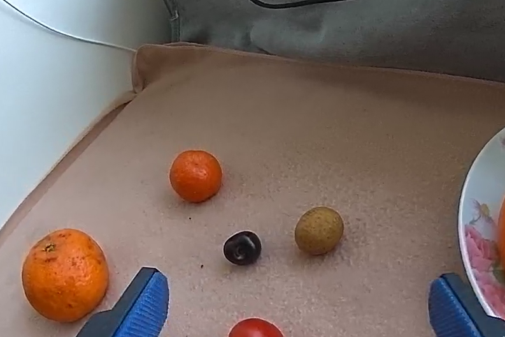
Hauling the dark cherry at pixel [242, 247] over to the big mandarin at pixel [65, 274], which side of the dark cherry at pixel [242, 247] is the leading side, left or right? -> left
To swap the small mandarin at pixel [195, 176] and the big mandarin at pixel [65, 274], which way should someone at the camera slide the big mandarin at pixel [65, 274], left or right? -> right
If the brown longan were nudged slightly to the right from the camera's view, would the brown longan and the small mandarin at pixel [195, 176] end up closer together or further apart? -> further apart
Measuring horizontal pixel position from the image's left edge, is the brown longan nearer to that edge than the dark cherry at pixel [242, 247]? -> no
